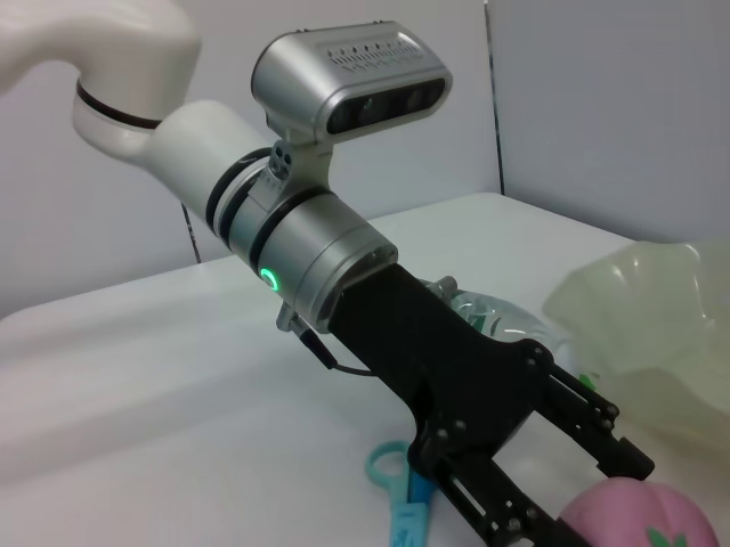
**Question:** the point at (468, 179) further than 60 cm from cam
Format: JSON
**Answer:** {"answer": true}

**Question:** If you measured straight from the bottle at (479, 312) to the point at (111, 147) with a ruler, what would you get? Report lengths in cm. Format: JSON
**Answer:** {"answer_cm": 23.9}

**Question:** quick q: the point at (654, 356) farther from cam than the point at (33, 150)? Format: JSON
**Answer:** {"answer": false}

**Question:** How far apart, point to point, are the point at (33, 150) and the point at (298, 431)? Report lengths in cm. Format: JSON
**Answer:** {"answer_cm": 47.6}

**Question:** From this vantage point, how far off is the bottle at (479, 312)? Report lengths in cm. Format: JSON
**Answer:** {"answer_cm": 44.4}

